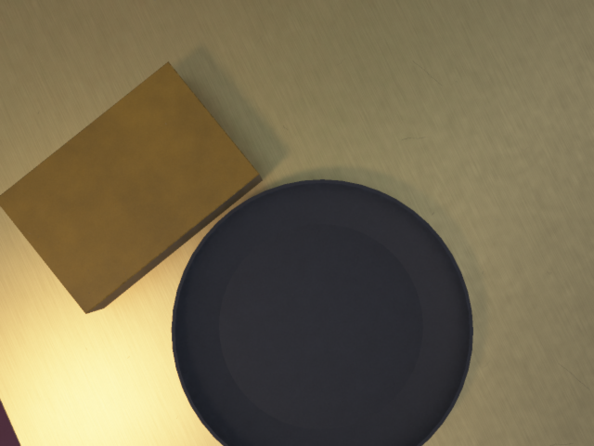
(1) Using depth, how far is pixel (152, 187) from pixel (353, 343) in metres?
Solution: 0.232 meters
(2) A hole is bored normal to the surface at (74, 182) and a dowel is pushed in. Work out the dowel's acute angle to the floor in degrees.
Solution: 90°
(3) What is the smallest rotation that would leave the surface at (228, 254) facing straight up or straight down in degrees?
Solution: 22°
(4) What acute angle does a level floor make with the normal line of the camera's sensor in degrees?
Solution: 88°
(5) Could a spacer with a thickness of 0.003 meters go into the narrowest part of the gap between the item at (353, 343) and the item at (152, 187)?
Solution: yes
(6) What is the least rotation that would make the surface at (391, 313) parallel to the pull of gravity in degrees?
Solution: 90°
